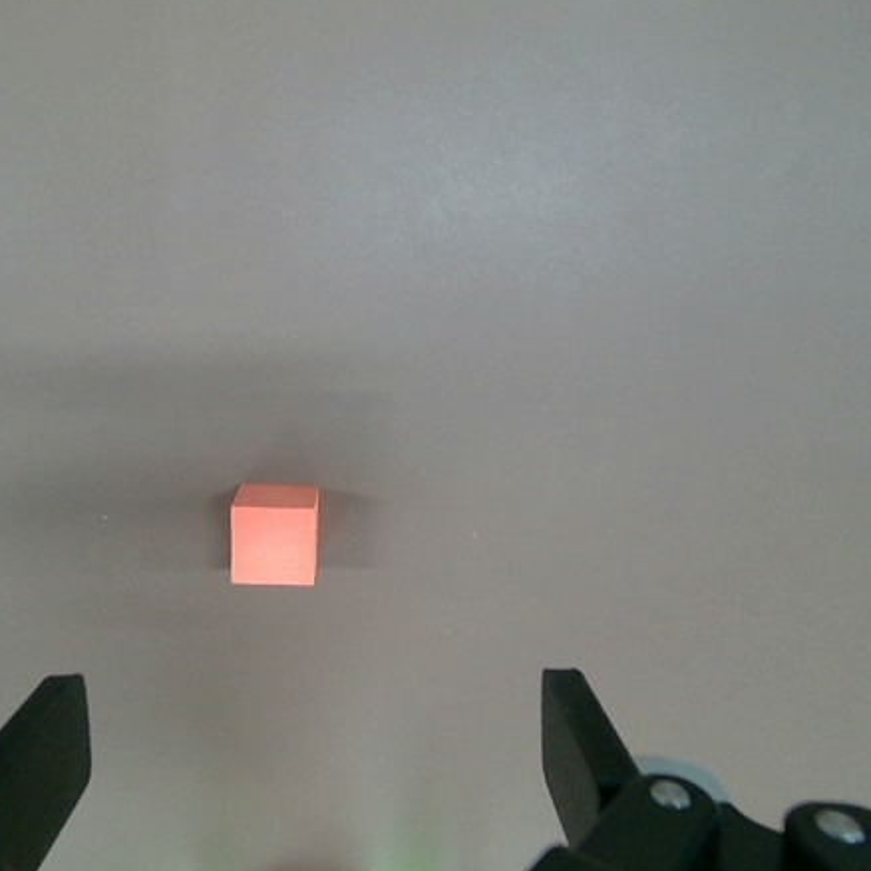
1. Checking alignment with the orange cube at pixel 271,516: does the arm go left or right?
Left
2. In the direction the gripper is pointing, how far off is the orange cube at pixel 271,516 in inches?
Approx. 15.5 inches
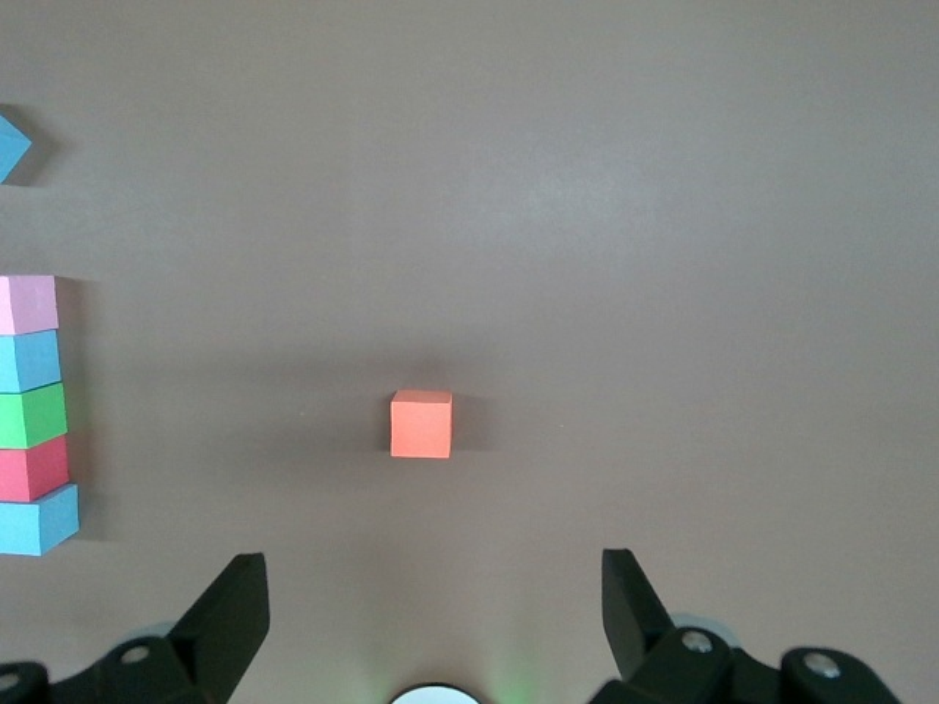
3. Checking alignment with the orange cube at pixel 421,414: does the arm go left or right?
Left
4. In the direction the gripper is pointing, how far off is the orange cube at pixel 421,414 in inches?
Approx. 16.8 inches
